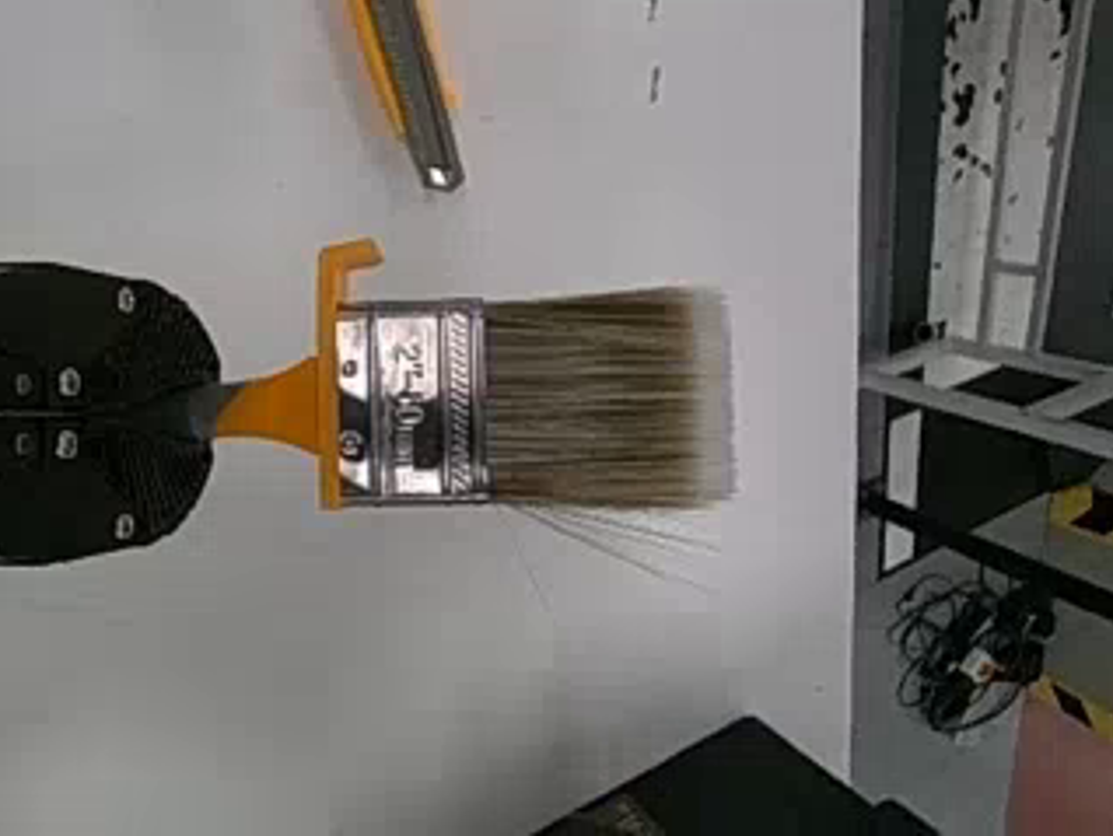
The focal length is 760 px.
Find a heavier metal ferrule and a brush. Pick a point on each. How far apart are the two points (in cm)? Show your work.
Heavier metal ferrule: pixel (411, 344), depth: about 17.9 cm
Brush: pixel (533, 404), depth: about 17.8 cm
Offset in the image plane: about 3.2 cm
Depth offset = 17.9 - 17.8 = 0.1 cm
Distance = sqrt(offset in the image plane^2 + depth offset^2) = sqrt(3.2^2 + 0.1^2) = 3.2 cm
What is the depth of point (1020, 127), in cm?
161.2
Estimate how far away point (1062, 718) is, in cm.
249.2
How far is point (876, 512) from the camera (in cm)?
168.3
